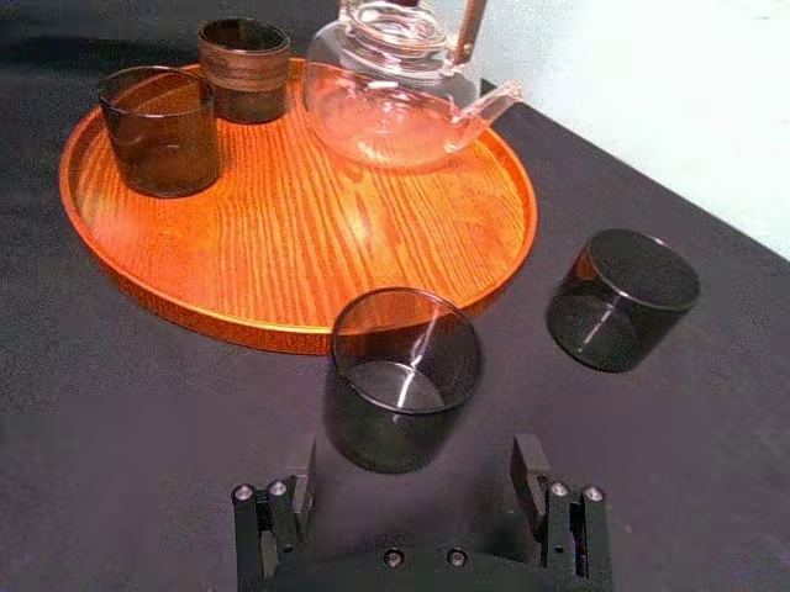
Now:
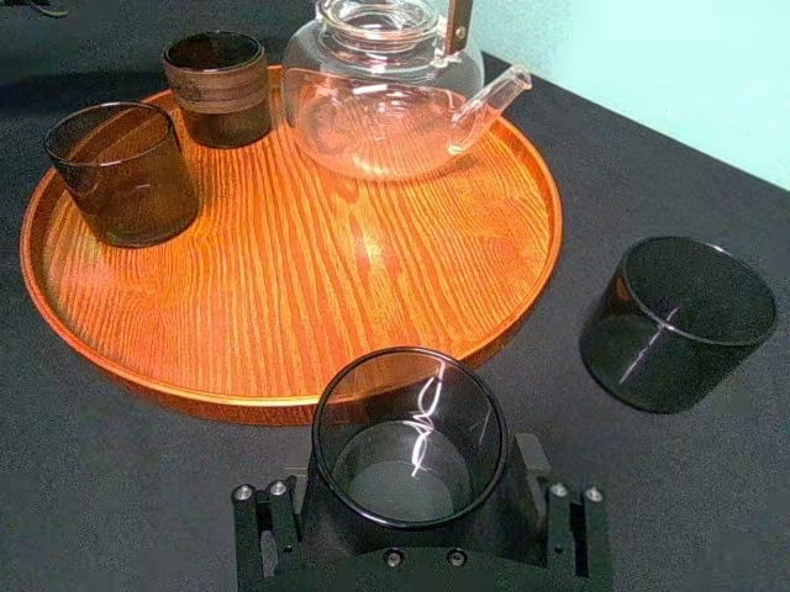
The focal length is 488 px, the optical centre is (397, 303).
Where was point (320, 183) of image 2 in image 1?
[329, 163]
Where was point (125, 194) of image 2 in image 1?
[165, 146]
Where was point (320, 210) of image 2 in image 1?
[329, 185]
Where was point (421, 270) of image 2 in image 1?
[417, 243]
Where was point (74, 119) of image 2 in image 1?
[122, 73]
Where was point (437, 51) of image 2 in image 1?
[446, 61]
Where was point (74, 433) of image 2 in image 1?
[112, 343]
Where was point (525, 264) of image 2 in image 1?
[504, 248]
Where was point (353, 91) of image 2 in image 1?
[369, 85]
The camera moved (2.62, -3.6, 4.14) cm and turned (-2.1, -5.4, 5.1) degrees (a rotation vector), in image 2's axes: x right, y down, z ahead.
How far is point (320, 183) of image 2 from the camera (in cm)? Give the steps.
In image 1: (329, 163)
Lens distortion: small
With the camera's turn undone = (329, 163) rotated by (2.1, 5.4, -5.1) degrees = (362, 150)
Shift in x = 362 - 320 = 42 px
Pixels from centre = 362 - 397 = -35 px
Depth = (focal length * move right - pixels from centre * move ahead) / shift = (488 * 2.62 - (-35) * 4.14) / 42 = (1278.56 - (-144.9)) / 42 = 1423.46 / 42 = 33.9 cm
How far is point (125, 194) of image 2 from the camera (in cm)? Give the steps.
In image 1: (165, 146)
Lens distortion: small
With the camera's turn undone = (165, 146) rotated by (2.1, 5.4, -5.1) degrees = (204, 152)
Shift in x = 204 - 125 = 79 px
Pixels from centre = 204 - 397 = -193 px
Depth = (focal length * move right - pixels from centre * move ahead) / shift = (488 * 2.62 - (-193) * 4.14) / 79 = (1278.56 - (-799.02)) / 79 = 2077.58 / 79 = 26.3 cm
